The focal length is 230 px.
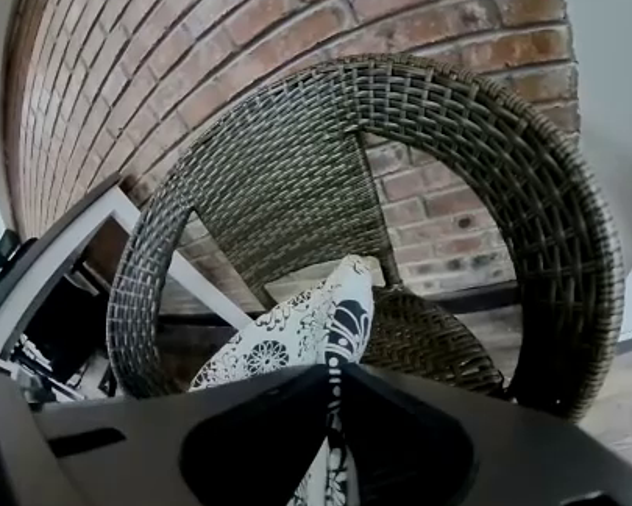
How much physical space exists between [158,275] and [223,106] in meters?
0.31

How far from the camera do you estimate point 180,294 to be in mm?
1012

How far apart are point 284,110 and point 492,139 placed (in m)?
0.24

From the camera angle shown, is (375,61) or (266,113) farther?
(266,113)

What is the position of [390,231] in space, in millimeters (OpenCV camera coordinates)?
(159, -45, 483)

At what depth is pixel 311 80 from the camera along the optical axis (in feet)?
0.79

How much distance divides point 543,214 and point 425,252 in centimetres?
41.0

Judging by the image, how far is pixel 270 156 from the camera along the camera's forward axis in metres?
0.31

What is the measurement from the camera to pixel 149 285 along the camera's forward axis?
1.129 ft

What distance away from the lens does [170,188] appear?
1.126 feet

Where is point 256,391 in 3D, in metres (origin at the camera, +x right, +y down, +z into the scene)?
(-0.021, 0.048, 0.075)

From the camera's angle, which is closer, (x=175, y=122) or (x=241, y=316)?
(x=175, y=122)

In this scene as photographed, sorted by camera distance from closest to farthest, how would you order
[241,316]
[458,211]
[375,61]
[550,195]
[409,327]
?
[550,195] → [375,61] → [409,327] → [458,211] → [241,316]

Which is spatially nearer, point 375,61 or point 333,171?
point 375,61

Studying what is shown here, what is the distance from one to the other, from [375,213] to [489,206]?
0.15 meters

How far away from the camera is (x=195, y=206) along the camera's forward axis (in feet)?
1.16

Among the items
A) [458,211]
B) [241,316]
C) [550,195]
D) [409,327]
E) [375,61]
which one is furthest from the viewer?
[241,316]

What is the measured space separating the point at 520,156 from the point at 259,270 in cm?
37.0

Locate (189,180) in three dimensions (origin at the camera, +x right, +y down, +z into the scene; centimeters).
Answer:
(-19.9, -11.2, 34.3)

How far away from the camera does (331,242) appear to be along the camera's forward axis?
0.34 meters

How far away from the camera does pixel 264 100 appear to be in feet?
0.92

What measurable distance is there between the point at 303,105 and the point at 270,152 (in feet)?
0.26

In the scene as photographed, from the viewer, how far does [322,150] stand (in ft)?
0.90
